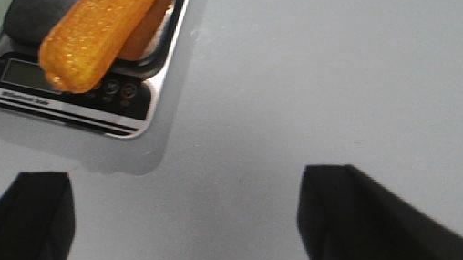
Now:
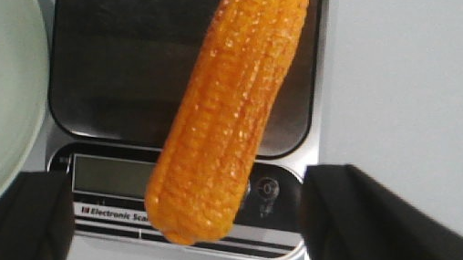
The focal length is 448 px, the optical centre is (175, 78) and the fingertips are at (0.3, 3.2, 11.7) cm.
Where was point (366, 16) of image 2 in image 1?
[217, 14]
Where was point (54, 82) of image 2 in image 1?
[11, 8]
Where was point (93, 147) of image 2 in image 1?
[23, 55]
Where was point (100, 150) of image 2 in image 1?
[27, 57]
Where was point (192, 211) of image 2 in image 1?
[64, 49]
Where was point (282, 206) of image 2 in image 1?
[135, 103]
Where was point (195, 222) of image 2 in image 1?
[64, 54]
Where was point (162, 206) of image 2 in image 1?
[48, 47]
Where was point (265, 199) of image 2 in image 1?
[126, 97]
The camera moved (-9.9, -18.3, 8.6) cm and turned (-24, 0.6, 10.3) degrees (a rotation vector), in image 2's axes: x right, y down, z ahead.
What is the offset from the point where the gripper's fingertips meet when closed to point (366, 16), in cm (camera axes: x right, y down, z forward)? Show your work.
In image 1: (217, 14)
Lens distortion: small
Corrected for the turn = (217, 14) rotated by (24, -0.6, -10.3) degrees = (186, -210)
Shift in y = -210 - 16 = -226 px
Pixels from centre = -210 - 78 = -288 px
Depth = (focal length × move down - pixels from centre × move ahead) / shift = (448 × (-18.3) - (-288) × 8.6) / (-226) = (-8198.4 - (-2476.8)) / (-226) = -5721.6 / (-226) = 25.3 cm
Right of the camera = (x - centre x) × depth / focal length = (366 - 175) × 25.3 / 448 = 10.8 cm
Down from the camera = (y - centre y) × depth / focal length = (16 - 78) × 25.3 / 448 = -3.5 cm
Offset = (right, down, depth) - fingertips = (10.8, -3.5, 25.3) - (0.3, 3.2, 11.7) = (10.5, -6.7, 13.6) cm
Between the fingers? no
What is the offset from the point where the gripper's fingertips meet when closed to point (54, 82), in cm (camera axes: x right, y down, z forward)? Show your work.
In image 1: (11, 8)
Lens distortion: small
Corrected for the turn = (11, 8) rotated by (24, -0.6, -10.3) degrees = (-51, -172)
Shift in y = -172 - 82 = -254 px
Pixels from centre = -172 - 78 = -250 px
Depth = (focal length × move down - pixels from centre × move ahead) / shift = (448 × (-18.3) - (-250) × 8.6) / (-254) = (-8198.4 - (-2150)) / (-254) = -6048.4 / (-254) = 23.8 cm
Right of the camera = (x - centre x) × depth / focal length = (54 - 175) × 23.8 / 448 = -6.4 cm
Down from the camera = (y - centre y) × depth / focal length = (82 - 78) × 23.8 / 448 = 0.2 cm
Offset = (right, down, depth) - fingertips = (-6.4, 0.2, 23.8) - (0.3, 3.2, 11.7) = (-6.7, -3.0, 12.1) cm
Between the fingers? no
